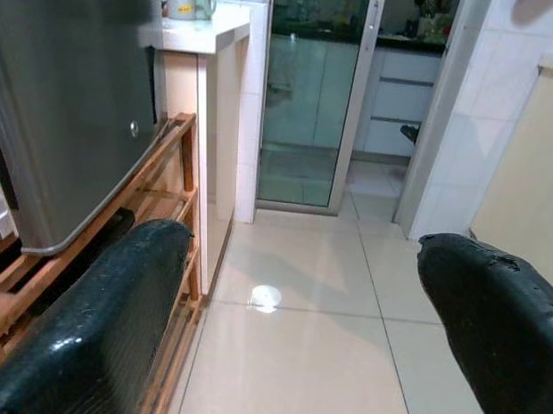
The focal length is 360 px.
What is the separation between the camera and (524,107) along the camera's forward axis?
117.4cm

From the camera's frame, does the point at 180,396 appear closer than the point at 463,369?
No

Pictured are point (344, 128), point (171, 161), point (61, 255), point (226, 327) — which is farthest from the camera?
point (344, 128)

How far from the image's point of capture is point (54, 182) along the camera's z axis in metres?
0.333

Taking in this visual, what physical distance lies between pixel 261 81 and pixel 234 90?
6.61 inches

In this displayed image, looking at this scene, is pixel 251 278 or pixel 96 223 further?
pixel 251 278

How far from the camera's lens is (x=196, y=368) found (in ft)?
3.037

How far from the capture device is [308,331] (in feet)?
3.401

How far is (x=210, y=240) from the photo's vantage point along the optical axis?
0.971 meters

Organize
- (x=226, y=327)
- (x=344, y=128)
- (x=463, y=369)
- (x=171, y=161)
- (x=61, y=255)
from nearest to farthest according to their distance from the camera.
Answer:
(x=463, y=369), (x=61, y=255), (x=171, y=161), (x=226, y=327), (x=344, y=128)

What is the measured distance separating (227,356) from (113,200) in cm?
65.1

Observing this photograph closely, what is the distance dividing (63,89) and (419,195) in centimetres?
128.5

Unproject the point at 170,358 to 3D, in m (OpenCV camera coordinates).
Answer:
(-0.261, 0.373, 0.891)

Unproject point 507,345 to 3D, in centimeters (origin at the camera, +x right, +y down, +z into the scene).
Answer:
(4.4, 2.7, 6.9)

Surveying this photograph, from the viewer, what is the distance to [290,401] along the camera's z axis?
34.63 inches

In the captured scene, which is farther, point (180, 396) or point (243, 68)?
point (243, 68)

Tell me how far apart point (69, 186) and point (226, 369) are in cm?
72.6

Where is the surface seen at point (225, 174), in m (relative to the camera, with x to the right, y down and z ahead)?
(-0.154, -0.096, 1.083)

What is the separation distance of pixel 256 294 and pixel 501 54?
3.495ft

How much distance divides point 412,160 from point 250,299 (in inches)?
33.42

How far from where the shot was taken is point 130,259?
0.072m

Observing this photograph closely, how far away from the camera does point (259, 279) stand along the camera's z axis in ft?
3.913

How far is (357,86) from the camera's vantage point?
1.317 meters
